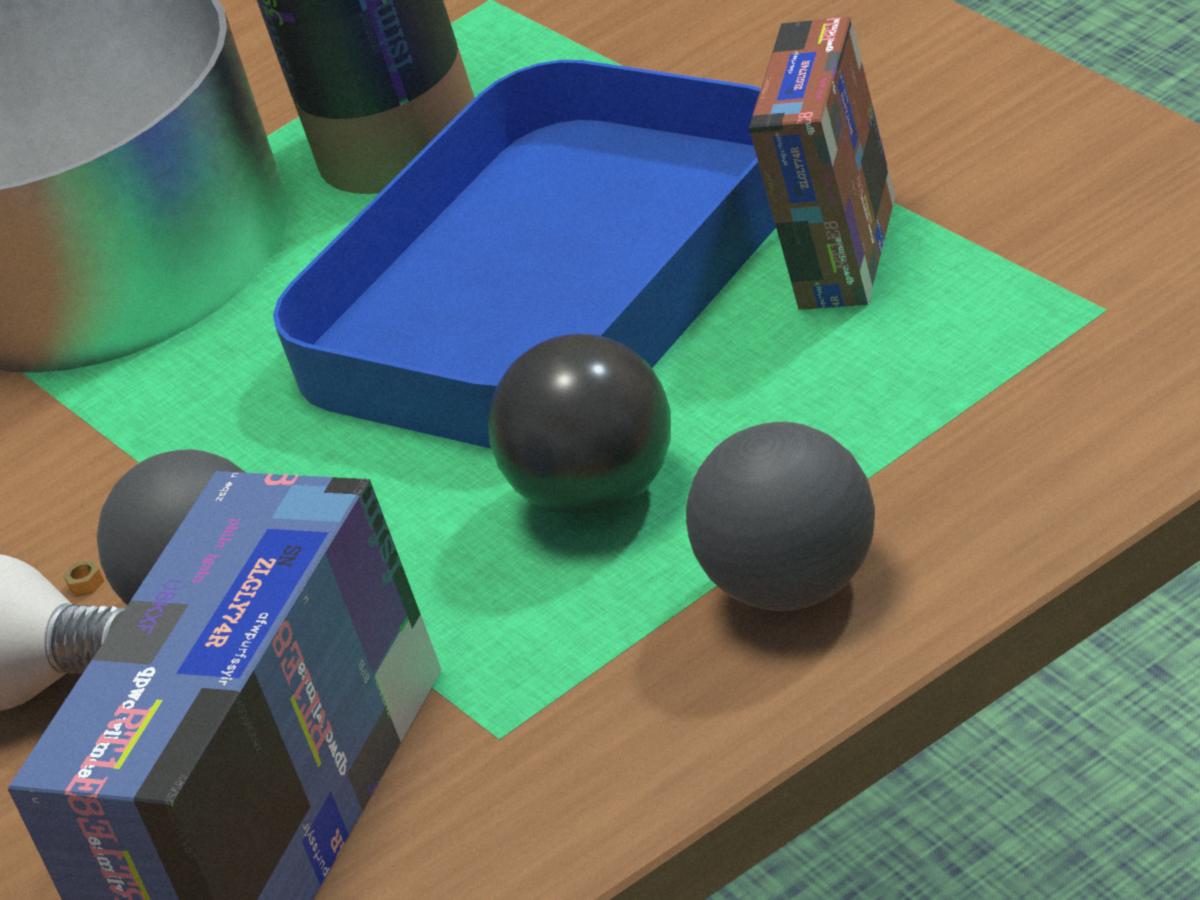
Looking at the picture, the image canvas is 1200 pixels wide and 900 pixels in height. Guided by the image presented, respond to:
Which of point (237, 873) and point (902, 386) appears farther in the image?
point (902, 386)

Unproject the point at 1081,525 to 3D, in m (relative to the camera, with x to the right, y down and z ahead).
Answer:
(0.171, 0.027, 1.272)

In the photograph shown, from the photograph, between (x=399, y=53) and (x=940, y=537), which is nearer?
(x=940, y=537)

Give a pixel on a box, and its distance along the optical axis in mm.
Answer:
(823, 163), 1365 mm

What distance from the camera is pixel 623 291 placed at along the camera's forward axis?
4.757 ft

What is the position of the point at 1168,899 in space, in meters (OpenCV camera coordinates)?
(0.338, 0.267, 2.127)

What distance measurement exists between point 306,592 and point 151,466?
14.4cm

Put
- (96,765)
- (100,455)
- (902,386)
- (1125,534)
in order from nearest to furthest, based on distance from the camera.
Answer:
(96,765) → (1125,534) → (902,386) → (100,455)

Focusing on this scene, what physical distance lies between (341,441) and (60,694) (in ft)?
0.52

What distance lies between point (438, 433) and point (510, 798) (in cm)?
21.7

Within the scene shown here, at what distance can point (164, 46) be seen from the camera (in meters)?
1.59

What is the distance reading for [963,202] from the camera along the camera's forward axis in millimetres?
1444

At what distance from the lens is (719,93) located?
1500 millimetres

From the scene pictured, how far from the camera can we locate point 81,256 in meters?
1.48

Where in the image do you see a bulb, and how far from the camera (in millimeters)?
(43, 633), 1309 millimeters

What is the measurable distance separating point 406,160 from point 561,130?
0.07 meters

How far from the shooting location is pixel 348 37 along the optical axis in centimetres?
151.1

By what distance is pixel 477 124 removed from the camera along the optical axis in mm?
1539

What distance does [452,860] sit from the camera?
121.9 centimetres
